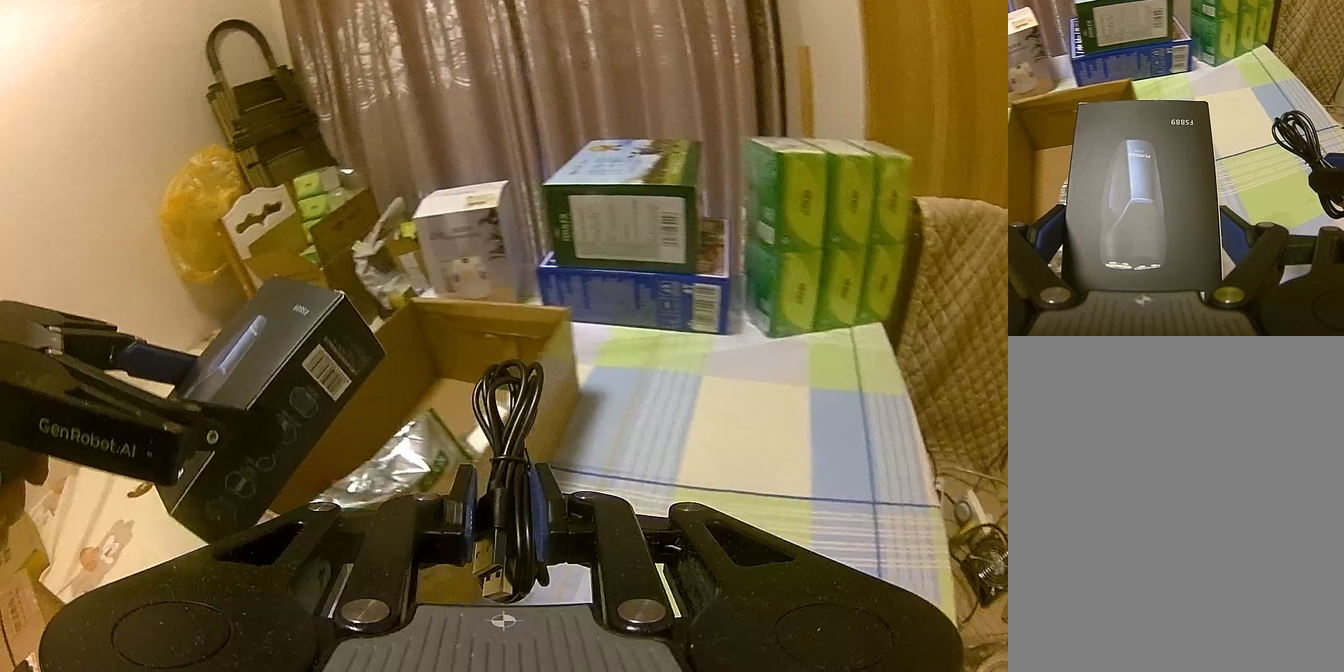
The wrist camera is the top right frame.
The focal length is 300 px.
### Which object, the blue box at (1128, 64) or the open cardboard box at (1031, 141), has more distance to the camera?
The blue box.

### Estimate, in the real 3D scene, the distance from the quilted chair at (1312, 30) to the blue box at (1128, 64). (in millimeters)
Roughly 673 millimeters.

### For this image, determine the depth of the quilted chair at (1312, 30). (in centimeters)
Roughly 86.2 centimeters.

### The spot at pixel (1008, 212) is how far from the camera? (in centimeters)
Roughly 34.5 centimeters.

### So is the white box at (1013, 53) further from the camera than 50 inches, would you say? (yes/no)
No.

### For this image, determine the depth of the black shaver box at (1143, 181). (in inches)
Roughly 5.5 inches.

